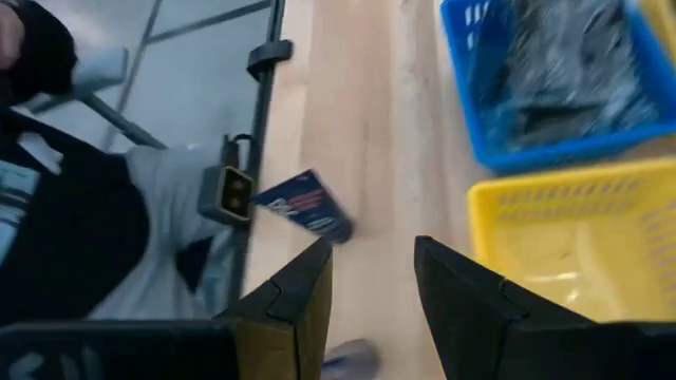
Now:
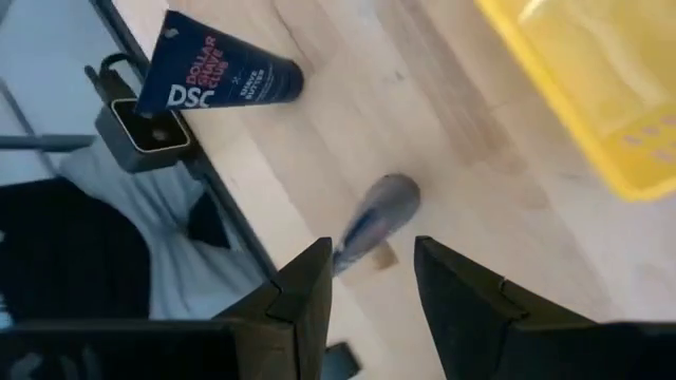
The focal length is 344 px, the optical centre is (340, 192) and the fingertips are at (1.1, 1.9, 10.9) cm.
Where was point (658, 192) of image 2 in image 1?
out of view
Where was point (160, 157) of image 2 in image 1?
[223, 216]
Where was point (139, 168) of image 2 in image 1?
[206, 213]
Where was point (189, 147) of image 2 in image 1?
[245, 221]
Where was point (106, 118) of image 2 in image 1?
[214, 173]
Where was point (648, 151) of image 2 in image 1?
out of view
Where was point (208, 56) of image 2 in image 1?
[310, 196]
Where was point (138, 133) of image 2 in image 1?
[225, 194]
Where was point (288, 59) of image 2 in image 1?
[351, 219]
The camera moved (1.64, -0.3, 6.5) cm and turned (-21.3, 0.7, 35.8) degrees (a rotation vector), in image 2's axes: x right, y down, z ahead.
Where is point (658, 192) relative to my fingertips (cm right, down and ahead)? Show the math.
In image 1: out of view, so can't triangulate
Estimated depth ≈ 11.5 cm
Right of the camera ≈ 10.8 cm
Down from the camera ≈ 0.0 cm
From the fingertips = (right, down, depth) − fingertips = (10.8, 0.0, 11.5) − (1.1, 1.9, 10.9) = (9.7, -1.9, 0.6) cm
Between the fingers? no
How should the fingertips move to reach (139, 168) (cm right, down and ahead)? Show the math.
In image 1: (206, 213)
Lens distortion: small
Without the rotation = (206, 213) rotated by (21.3, -0.7, -35.8) degrees = (200, 169)
Parallax in x = 200 − 139 = 61 px
Pixels from centre = 200 − 340 = -140 px
Depth = (focal length × move right − pixels from centre × move ahead) ÷ parallax = (344 × 1.64 − (-140) × 6.5) ÷ 61 = (564.16 − (-910)) ÷ 61 = 1474.16 ÷ 61 = 24.2 cm
Right of the camera = (x − centre x) × depth ÷ focal length = (139 − 340) × 24.2 ÷ 344 = -14.1 cm
Down from the camera = (y − centre y) × depth ÷ focal length = (168 − 192) × 24.2 ÷ 344 = -1.7 cm
From the fingertips = (right, down, depth) − fingertips = (-14.1, -1.7, 24.2) − (1.1, 1.9, 10.9) = (-15.2, -3.6, 13.3) cm
Between the fingers? no
